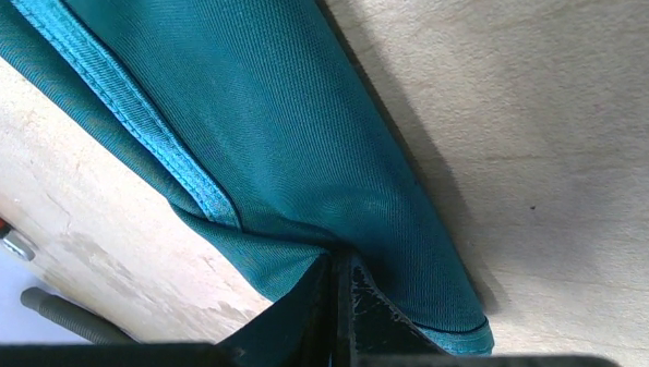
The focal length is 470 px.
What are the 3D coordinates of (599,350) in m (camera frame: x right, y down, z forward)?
(0.080, 0.048, 0.128)

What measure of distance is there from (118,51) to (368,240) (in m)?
0.082

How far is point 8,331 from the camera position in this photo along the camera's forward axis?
543mm

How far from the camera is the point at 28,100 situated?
0.203 m

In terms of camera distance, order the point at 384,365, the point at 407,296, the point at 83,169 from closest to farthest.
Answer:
1. the point at 384,365
2. the point at 407,296
3. the point at 83,169

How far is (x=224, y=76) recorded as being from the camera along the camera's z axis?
0.112 meters

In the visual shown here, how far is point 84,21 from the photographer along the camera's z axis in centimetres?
12.3

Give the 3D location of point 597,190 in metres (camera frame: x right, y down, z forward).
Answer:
(0.056, 0.001, 0.092)

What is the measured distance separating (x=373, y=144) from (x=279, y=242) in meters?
0.055

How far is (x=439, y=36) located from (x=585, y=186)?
0.143 ft

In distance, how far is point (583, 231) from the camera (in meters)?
0.101

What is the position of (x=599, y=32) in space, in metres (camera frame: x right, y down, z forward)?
(0.044, -0.024, 0.071)

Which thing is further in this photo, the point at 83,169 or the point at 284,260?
the point at 83,169

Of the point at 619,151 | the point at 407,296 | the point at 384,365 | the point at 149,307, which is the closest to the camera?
the point at 384,365

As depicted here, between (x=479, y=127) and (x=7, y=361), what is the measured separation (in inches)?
3.36

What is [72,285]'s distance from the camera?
18.40 inches

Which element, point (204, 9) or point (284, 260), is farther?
point (284, 260)

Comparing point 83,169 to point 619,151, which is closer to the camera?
point 619,151

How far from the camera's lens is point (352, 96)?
0.102 meters

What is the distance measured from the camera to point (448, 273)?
125 millimetres

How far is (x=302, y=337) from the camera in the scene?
0.083 metres
